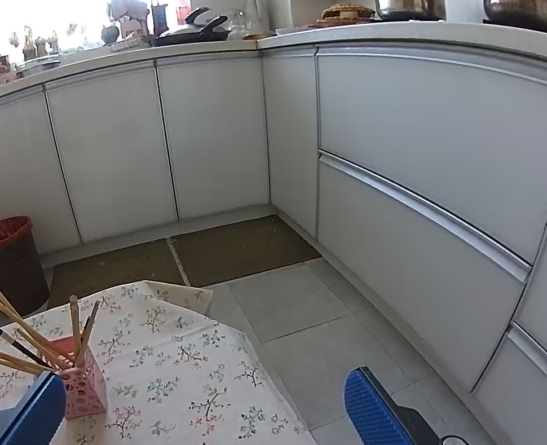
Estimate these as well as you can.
what's the real distance the point at [10, 310] to the point at [431, 283]
No need to be exact.
807mm
Estimate how far from the lens the point at [5, 150] is. No need to be exact.
958mm
For this image, determine the depth of the point at [159, 55]. No need to be exact.
1089mm
If I'm looking through this camera, how far away is the point at [431, 283]? No need to be exact.
729mm
Would the point at [342, 430] be more than 1000mm from the camera in this shot?
no
How far off is the point at [207, 400] from whoever took this picture? No need to be exact.
431mm
How far away does the point at [487, 393] sit from the point where this was shot? No need to be exact.
568mm
